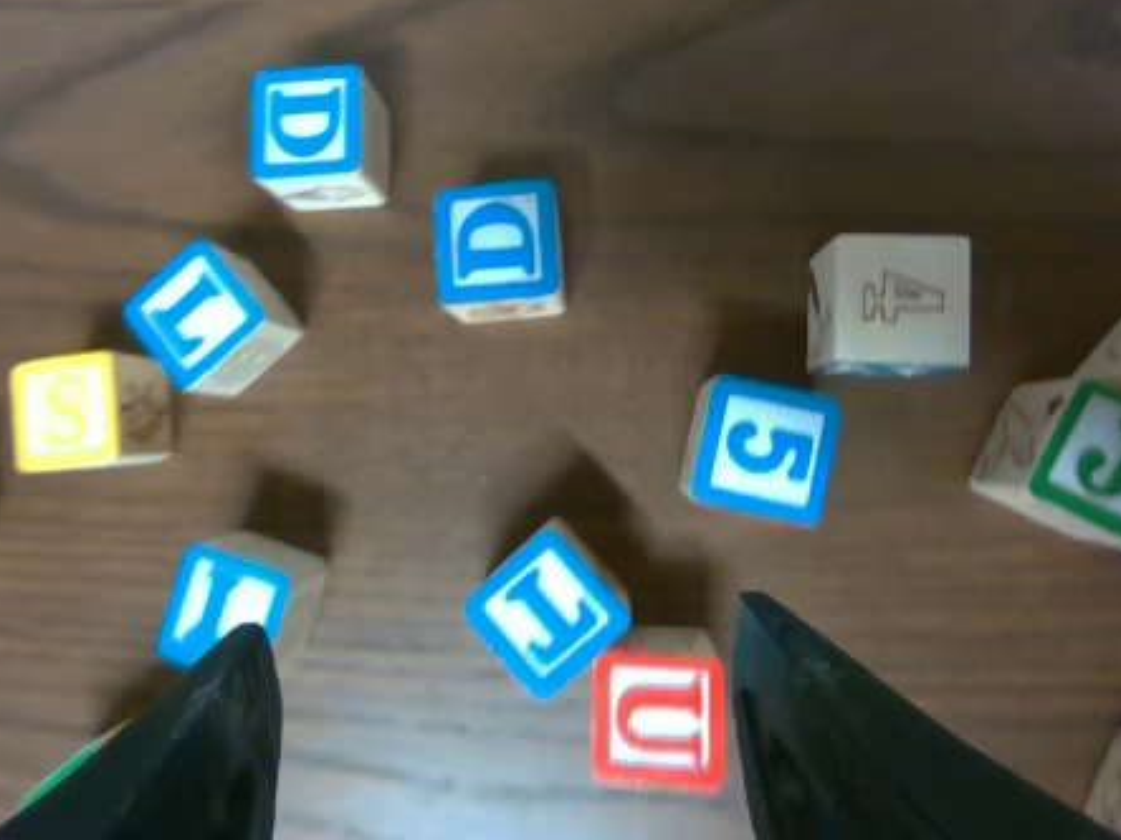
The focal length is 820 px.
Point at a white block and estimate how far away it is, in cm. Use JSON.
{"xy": [886, 287], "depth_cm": 19.1}
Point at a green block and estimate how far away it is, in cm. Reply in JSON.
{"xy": [1119, 471], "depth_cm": 18.0}
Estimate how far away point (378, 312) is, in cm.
24.0
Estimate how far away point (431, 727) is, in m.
0.229
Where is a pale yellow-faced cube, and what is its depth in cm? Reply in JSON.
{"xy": [89, 395], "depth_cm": 21.9}
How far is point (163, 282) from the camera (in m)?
0.219
